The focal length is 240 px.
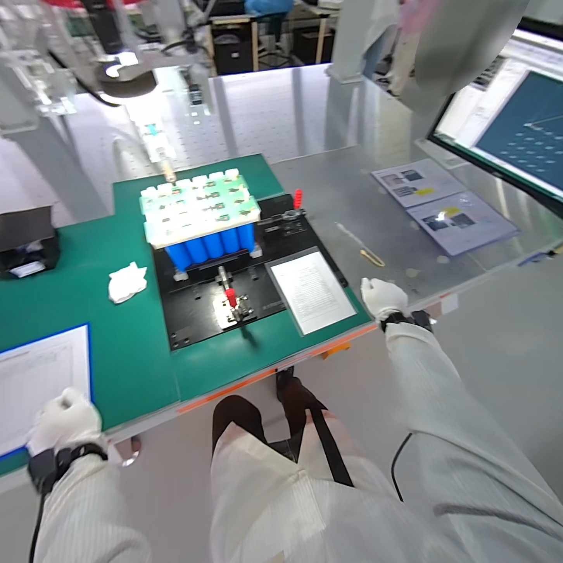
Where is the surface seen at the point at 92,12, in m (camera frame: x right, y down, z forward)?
(-0.206, -0.293, 0.259)

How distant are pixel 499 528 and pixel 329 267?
532 mm

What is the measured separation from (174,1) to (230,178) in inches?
12.46

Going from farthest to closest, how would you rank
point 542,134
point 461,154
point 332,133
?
point 332,133
point 461,154
point 542,134

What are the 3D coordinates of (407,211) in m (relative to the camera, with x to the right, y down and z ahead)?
(0.429, -0.237, 0.808)

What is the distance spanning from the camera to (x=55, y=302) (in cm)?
68.1

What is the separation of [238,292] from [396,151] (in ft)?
4.33

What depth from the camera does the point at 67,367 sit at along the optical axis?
0.52m

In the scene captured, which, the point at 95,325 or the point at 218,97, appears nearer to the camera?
the point at 95,325

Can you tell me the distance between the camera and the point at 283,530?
13.01 inches

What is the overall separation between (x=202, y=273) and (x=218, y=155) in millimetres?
582

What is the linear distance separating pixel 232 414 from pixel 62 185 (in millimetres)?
1392

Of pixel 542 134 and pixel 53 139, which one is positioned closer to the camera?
pixel 542 134

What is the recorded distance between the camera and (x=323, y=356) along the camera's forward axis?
1.28m

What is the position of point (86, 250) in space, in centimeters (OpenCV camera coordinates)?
(-60.5, -9.7, 73.8)

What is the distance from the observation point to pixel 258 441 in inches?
22.08

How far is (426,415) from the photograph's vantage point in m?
0.33

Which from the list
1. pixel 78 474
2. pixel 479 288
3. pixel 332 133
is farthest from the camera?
pixel 332 133

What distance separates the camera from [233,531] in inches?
18.17

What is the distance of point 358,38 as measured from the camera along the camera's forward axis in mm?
1219

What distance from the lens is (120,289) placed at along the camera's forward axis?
0.60 metres

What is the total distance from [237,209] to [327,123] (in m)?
1.46

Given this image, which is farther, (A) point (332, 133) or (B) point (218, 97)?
(A) point (332, 133)
